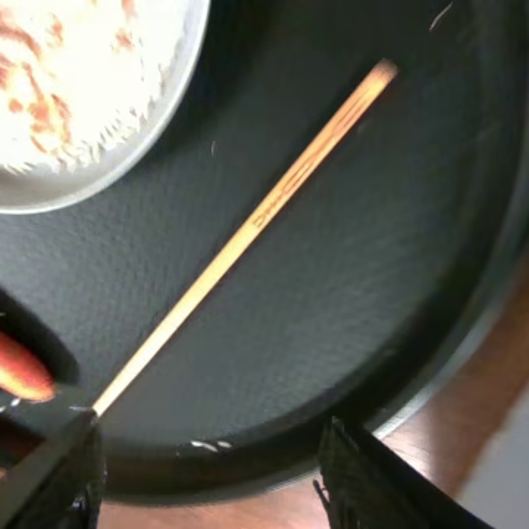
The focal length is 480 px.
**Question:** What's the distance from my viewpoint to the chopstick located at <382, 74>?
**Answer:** Maybe 0.175m.

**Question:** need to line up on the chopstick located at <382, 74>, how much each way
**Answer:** Adjust 0.062m right and 0.062m up.

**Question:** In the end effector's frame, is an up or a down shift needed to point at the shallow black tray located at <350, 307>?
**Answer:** Shift down.

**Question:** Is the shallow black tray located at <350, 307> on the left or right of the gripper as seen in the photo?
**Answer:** The answer is right.

